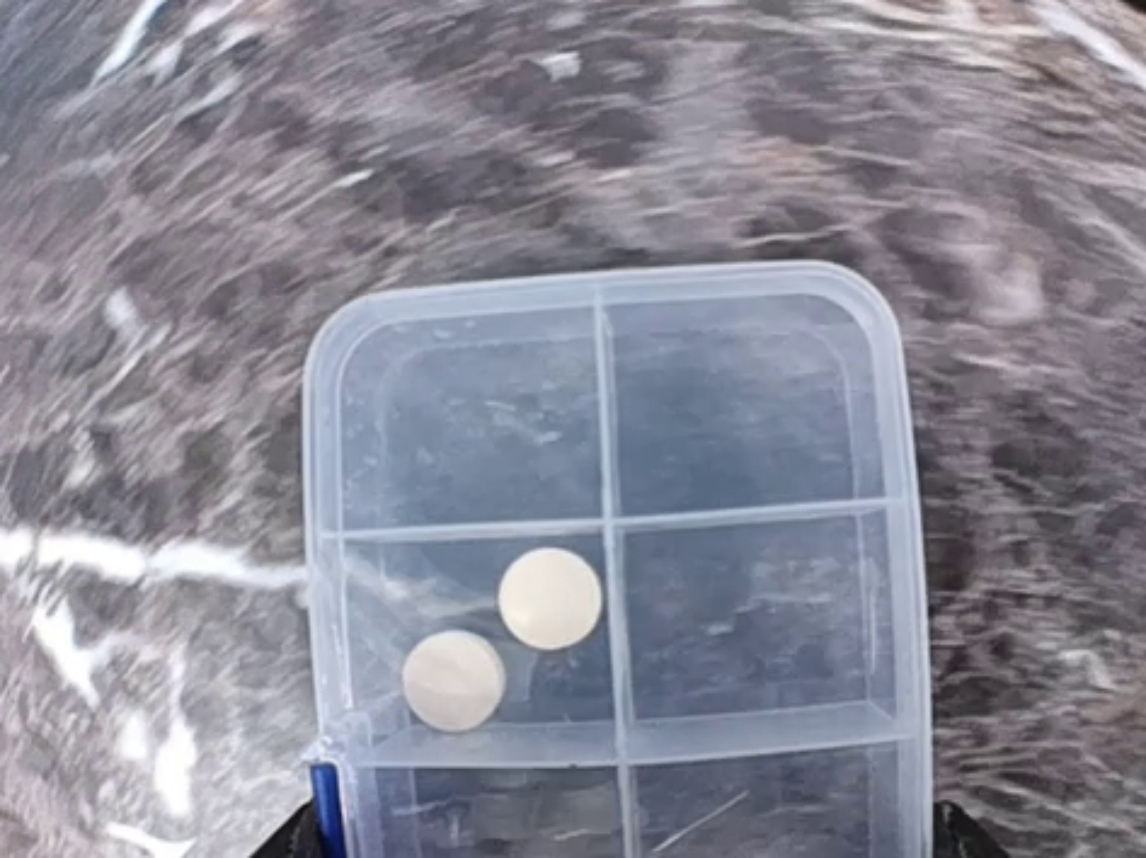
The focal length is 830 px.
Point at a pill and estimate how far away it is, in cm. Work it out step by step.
Pixel: (548, 590)
Edges: (497, 598), (602, 598)
Size in pixels = 602 − 497 = 105 px
Real size ≈ 1.2 cm
Distance = focal length × real size / size in pixels = 830 × 1.2 / 105 = 9.5 cm
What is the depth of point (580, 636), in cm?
8.9
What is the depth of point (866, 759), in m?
0.084
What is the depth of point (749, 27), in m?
0.114
